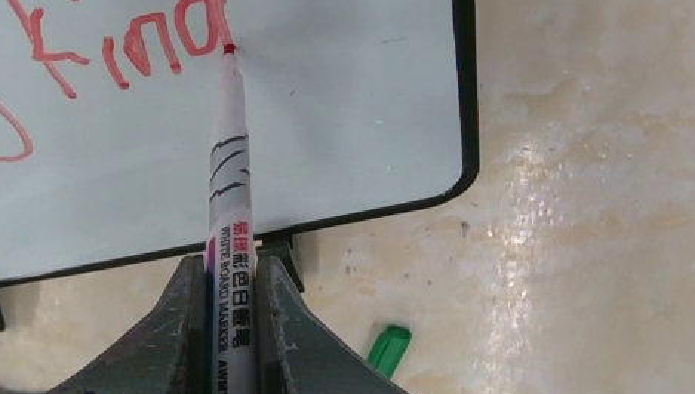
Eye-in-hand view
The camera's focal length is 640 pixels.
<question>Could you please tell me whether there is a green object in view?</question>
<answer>Yes, there is.</answer>
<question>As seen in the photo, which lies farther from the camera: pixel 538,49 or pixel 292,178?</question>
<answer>pixel 538,49</answer>
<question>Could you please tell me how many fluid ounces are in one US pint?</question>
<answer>There are 16 US fluid ounces in one US pint.</answer>
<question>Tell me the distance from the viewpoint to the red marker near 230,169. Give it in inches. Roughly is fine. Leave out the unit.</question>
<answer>6</answer>
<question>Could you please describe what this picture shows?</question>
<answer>A gripper holds a white marker with a red tip against a whiteboard with red handwriting, and a small green object lies on the shiny beige surface nearby.</answer>
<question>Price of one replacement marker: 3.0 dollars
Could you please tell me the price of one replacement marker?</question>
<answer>One replacement marker costs 3.0 dollars.</answer>
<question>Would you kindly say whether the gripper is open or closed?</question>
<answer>The gripper is closed around the object it is holding.</answer>
